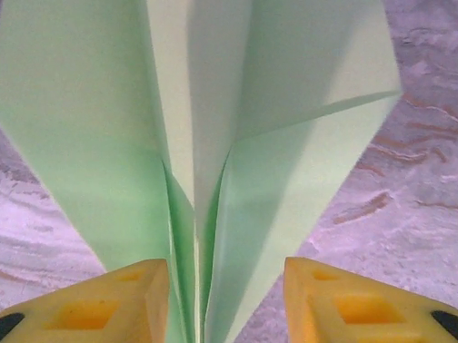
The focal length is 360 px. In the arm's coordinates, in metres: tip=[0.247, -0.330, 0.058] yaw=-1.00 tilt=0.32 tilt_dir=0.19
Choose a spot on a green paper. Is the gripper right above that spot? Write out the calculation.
Green paper: at (106, 107)
Spot straight below the gripper: (219, 255)
Error right in the picture ≈ -0.031 m
Error up in the picture ≈ 0.044 m
Picture right, in the arm's axes = (cos(yaw), sin(yaw)) = (cos(-1.00), sin(-1.00)) = (0.540, -0.841)
Picture up, in the arm's axes = (-sin(yaw), cos(yaw)) = (0.841, 0.540)
Move = error right × picture right + error up × picture up = -0.031 × (0.540, -0.841) + 0.044 × (0.841, 0.540) = (0.020, 0.050) m
New position = tip + move = (0.247, -0.330) + (0.020, 0.050) = (0.267, -0.280) m
Distance to move = √(0.020² + 0.050²) = 0.054 m
Lined up (within 0.02 m)? 0.054 ≥ 0.02, so no
